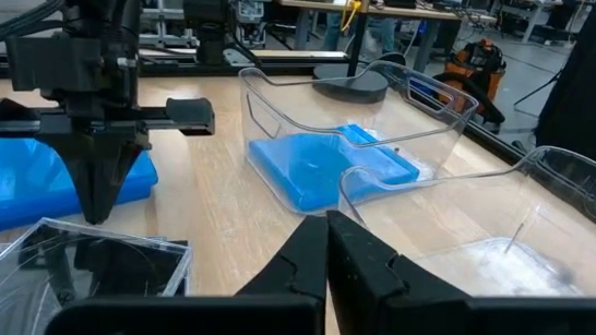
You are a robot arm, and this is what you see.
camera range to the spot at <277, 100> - 0.619 m
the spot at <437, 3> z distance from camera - 3.060 m
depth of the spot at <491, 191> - 0.459 m
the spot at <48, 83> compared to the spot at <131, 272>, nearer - the spot at <48, 83>
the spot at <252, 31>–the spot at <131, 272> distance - 2.156 m
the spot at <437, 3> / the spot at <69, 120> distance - 3.411 m
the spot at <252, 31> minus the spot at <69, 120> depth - 1.944 m
